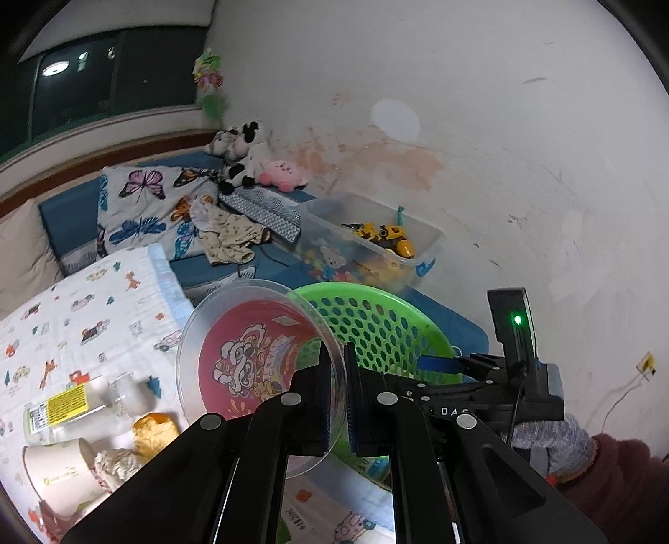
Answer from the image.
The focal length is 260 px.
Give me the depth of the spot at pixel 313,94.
88.9 centimetres

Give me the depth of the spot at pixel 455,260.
83.6 centimetres

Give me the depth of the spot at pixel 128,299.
30.0 centimetres

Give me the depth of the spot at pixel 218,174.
108.6 centimetres

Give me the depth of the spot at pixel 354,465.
19.5 centimetres

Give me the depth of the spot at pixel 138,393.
19.9 centimetres

